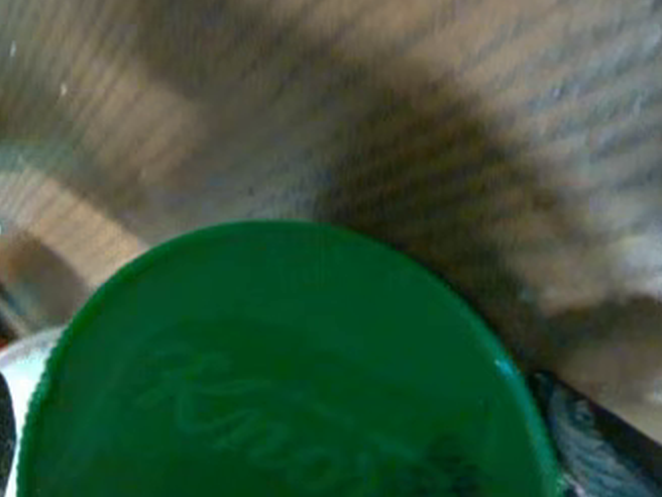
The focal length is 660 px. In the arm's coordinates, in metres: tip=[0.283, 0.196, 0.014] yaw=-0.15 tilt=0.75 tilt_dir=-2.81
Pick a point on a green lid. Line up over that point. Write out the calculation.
Green lid: pixel (281, 413)
Where the gripper would land: (369, 306)
Offset right in the picture ≈ 0.006 m, after correcting for the viewing angle (in raw pixels, the point is left of the landing spot)
Offset up in the picture ≈ 0.017 m, after correcting for the viewing angle (in raw pixels, the point is below the landing spot)
Picture right, in the arm's axes = (cos(yaw), sin(yaw)) = (cos(-0.15), sin(-0.15)) = (0.989, -0.149)
Picture up, in the arm's axes = (-sin(yaw), cos(yaw)) = (0.149, 0.989)
Move = offset right × picture right + offset up × picture up = 0.006 × (0.989, -0.149) + 0.017 × (0.149, 0.989) = (0.008, 0.016) m
New position = tip + move = (0.283, 0.196) + (0.008, 0.016) = (0.291, 0.212) m
Length of the move = √(0.008² + 0.016²) = 0.018 m
Lined up before moving (within 0.02 m)? 0.018 < 0.02, so yes
